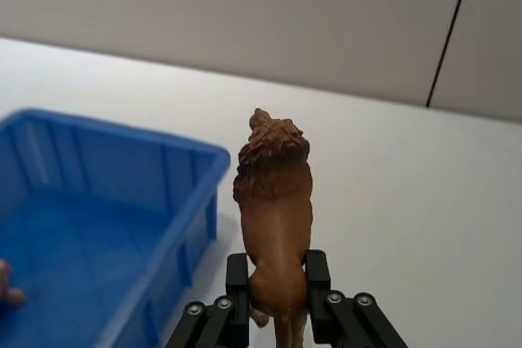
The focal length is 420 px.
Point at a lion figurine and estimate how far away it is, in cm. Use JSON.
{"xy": [273, 211], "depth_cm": 16.4}
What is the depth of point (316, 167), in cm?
41.7
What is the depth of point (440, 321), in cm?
28.4
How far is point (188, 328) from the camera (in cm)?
13.7
